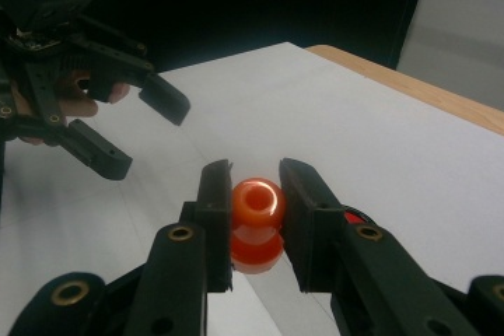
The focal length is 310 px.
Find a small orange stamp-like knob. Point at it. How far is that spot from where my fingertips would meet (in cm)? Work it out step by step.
Where the fingertips would meet: at (253, 185), depth ≈ 11.2 cm
Small orange stamp-like knob: at (256, 195), depth ≈ 9.3 cm
Forward = object depth - fingertip depth = 9.3 - 11.2 = -1.9 cm
Right of the fingertips ≈ 0.0 cm
Down from the fingertips ≈ 0.2 cm
Distance = sqrt(forward^2 + right^2 + down^2) = sqrt((-1.9)^2 + 0.0^2 + 0.2^2) = 1.9 cm
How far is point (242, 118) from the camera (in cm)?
39.0
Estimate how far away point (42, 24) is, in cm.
18.0
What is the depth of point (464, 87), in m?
1.360
